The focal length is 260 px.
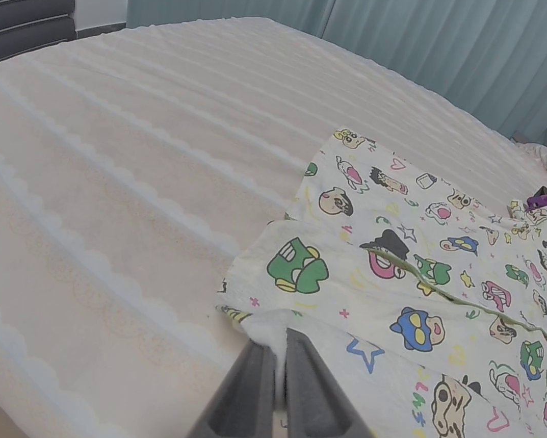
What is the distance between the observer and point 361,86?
0.648 m

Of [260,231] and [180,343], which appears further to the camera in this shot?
[260,231]

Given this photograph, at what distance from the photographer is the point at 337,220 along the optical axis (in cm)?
26.3

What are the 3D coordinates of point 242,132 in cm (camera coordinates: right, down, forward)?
(-4.0, -11.1, 32.6)

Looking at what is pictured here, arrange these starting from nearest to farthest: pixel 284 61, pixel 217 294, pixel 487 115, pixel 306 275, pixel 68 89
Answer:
pixel 217 294 → pixel 306 275 → pixel 68 89 → pixel 284 61 → pixel 487 115

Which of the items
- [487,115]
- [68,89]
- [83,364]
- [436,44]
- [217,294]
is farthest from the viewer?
[487,115]

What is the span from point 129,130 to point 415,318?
0.345 m

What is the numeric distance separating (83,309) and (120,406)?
0.206 feet

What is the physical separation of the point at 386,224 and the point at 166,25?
80.0 centimetres

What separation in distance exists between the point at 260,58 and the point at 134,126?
1.415 feet

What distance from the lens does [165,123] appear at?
29.5 centimetres

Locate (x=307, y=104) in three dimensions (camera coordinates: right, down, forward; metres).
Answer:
(0.061, -0.205, 0.447)

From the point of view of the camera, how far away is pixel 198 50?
0.514 meters

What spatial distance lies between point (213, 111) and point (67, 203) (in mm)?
226

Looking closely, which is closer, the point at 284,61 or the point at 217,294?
the point at 217,294

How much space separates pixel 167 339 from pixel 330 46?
119.9cm

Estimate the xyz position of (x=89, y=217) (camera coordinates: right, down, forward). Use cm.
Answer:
(-14.5, 0.1, 18.4)

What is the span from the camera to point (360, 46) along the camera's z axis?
126.0cm

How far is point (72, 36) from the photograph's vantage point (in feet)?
4.372

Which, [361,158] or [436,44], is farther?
[436,44]

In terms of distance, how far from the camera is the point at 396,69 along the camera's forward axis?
4.161 ft

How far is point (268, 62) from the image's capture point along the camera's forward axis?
1.863 feet

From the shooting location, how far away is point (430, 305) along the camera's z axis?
217mm
